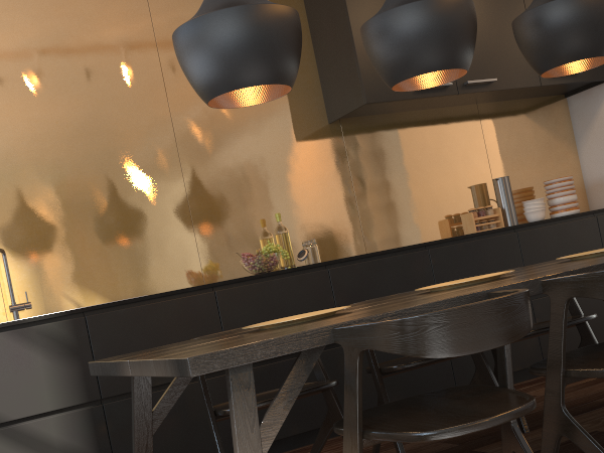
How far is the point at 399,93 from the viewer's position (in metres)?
5.19

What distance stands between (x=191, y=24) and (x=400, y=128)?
3.17 m

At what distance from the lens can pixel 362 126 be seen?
5.61m

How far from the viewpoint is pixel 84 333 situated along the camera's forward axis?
3995 millimetres

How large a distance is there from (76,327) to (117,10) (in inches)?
76.9

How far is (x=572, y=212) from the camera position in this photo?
587 centimetres

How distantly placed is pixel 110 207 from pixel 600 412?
2.71 meters

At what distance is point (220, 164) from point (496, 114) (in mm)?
2057

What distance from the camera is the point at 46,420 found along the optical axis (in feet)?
12.7

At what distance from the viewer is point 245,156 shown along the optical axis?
17.2ft

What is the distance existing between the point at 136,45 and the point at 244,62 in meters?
2.53

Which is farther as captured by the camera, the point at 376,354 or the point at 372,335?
the point at 376,354

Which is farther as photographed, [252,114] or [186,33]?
[252,114]

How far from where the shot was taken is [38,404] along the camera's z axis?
12.7 ft

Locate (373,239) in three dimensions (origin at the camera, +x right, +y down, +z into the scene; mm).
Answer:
(448, 80, 5528)

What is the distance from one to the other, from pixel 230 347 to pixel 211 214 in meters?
3.02

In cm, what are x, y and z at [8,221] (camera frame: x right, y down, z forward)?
(-151, -2, 461)

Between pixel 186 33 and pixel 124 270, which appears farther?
pixel 124 270

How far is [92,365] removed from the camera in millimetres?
2977

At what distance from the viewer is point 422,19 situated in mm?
2983

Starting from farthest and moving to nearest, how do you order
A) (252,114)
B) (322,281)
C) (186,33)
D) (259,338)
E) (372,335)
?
(252,114), (322,281), (186,33), (259,338), (372,335)

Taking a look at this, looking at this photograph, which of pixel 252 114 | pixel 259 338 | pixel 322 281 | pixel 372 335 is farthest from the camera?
pixel 252 114

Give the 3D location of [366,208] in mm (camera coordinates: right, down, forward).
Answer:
(404, -108, 5539)
